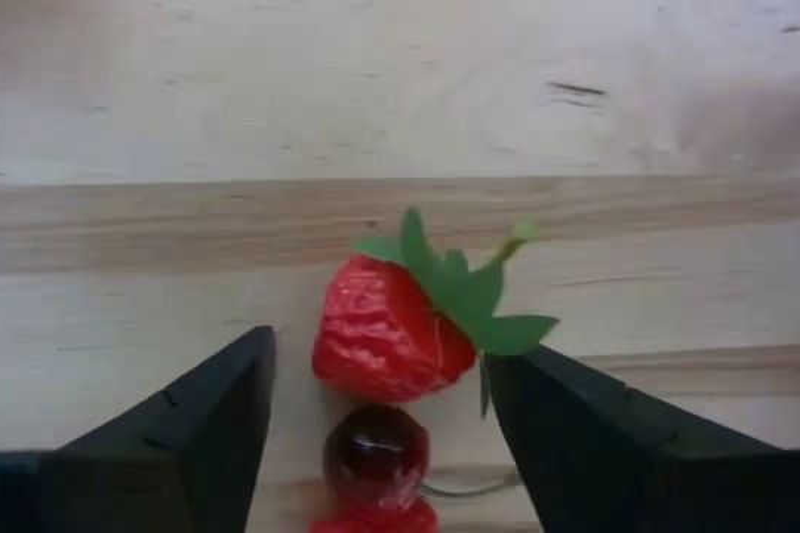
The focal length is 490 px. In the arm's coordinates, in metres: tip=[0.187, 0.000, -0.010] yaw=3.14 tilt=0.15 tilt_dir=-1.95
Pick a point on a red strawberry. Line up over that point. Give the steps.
Red strawberry: at (391, 329)
Where the gripper would land: (394, 349)
Offset right in the picture ≈ -0.003 m
Offset up in the picture ≈ 0.012 m
Picture right, in the arm's axes = (cos(yaw), sin(yaw)) = (cos(3.14), sin(3.14)) = (-1.000, 0.002)
Picture up, in the arm's axes = (-sin(yaw), cos(yaw)) = (-0.002, -1.000)
Move = offset right * picture right + offset up * picture up = -0.003 * (-1.000, 0.002) + 0.012 * (-0.002, -1.000) = (0.003, -0.012) m
Goal = tip + move = (0.187, 0.000) + (0.003, -0.012) = (0.190, -0.012) m
Distance to move = sqrt(0.003^2 + (-0.012)^2) = 0.012 m
Lined up already (within 0.02 m)? 0.012 < 0.02, so yes
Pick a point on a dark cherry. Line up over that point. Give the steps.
Dark cherry: at (377, 447)
Where the gripper would land: (394, 349)
Offset right in the picture ≈ -0.004 m
Offset up in the picture ≈ -0.018 m
Picture right, in the arm's axes = (cos(yaw), sin(yaw)) = (cos(3.14), sin(3.14)) = (-1.000, 0.002)
Picture up, in the arm's axes = (-sin(yaw), cos(yaw)) = (-0.002, -1.000)
Move = offset right * picture right + offset up * picture up = -0.004 * (-1.000, 0.002) + (-0.018) * (-0.002, -1.000) = (0.004, 0.018) m
Goal = tip + move = (0.187, 0.000) + (0.004, 0.018) = (0.191, 0.018) m
Distance to move = sqrt(0.004^2 + 0.018^2) = 0.018 m
Lined up already (within 0.02 m)? 0.018 < 0.02, so yes
